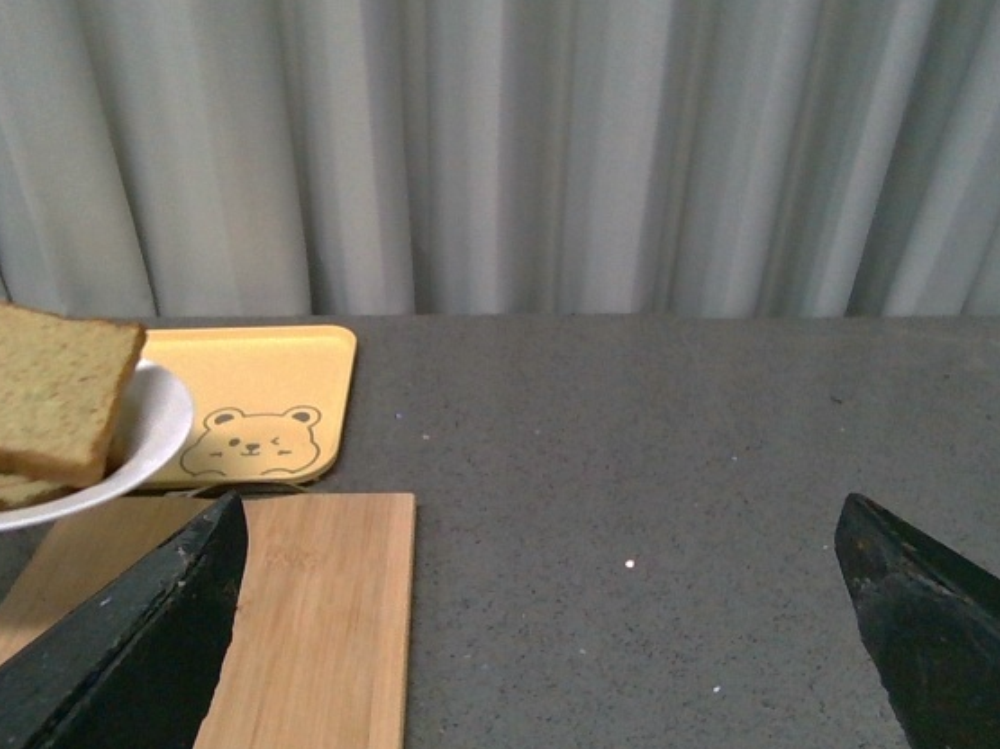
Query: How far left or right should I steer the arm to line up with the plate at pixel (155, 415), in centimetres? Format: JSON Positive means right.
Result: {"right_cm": -19.7}
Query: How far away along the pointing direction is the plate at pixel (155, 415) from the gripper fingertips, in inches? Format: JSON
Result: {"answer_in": 10.9}
